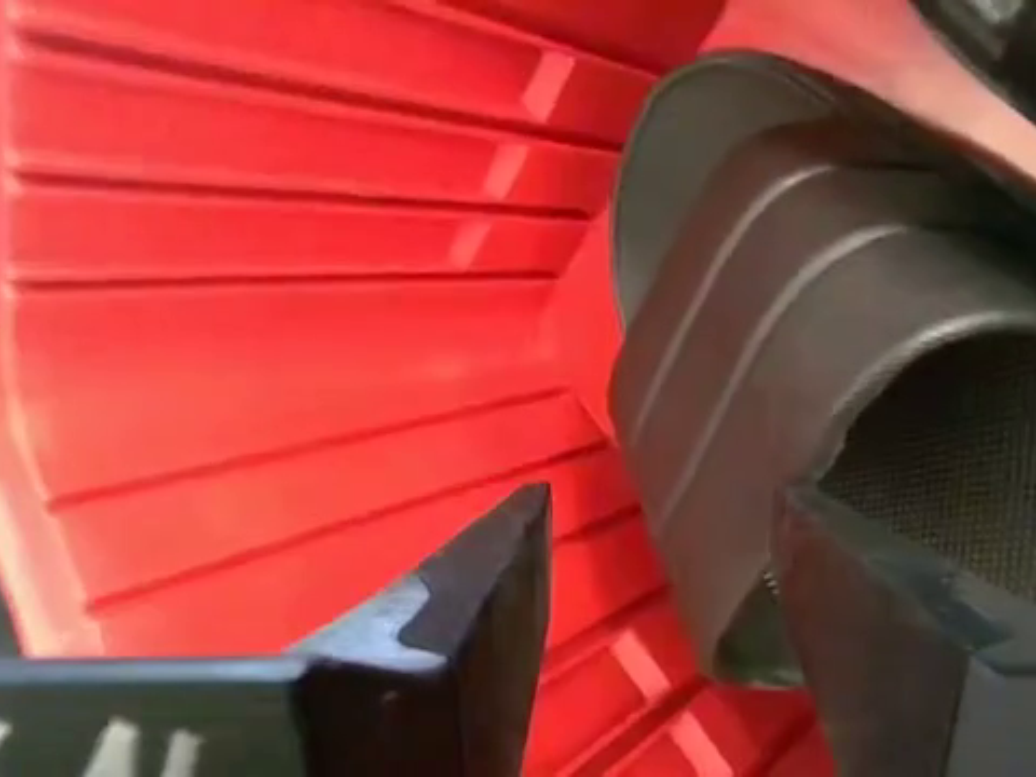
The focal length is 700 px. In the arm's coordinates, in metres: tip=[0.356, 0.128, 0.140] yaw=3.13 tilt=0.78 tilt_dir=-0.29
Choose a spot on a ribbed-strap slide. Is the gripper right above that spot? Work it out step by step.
Ribbed-strap slide: pixel (829, 324)
Going straight down, the gripper lands at: (756, 477)
Gap right in the picture ≈ 0.013 m
Gap up in the picture ≈ 0.028 m
Picture right, in the arm's axes = (cos(yaw), sin(yaw)) = (cos(3.13), sin(3.13)) = (-1.000, 0.012)
Picture up, in the arm's axes = (-sin(yaw), cos(yaw)) = (-0.012, -1.000)
Move = gap right * picture right + gap up * picture up = 0.013 * (-1.000, 0.012) + 0.028 * (-0.012, -1.000) = (-0.013, -0.028) m
Target = tip + move = (0.356, 0.128) + (-0.013, -0.028) = (0.343, 0.100) m
Distance to move = sqrt((-0.013)^2 + (-0.028)^2) = 0.031 m
Lined up (within 0.02 m)? 0.031 >= 0.02, so no
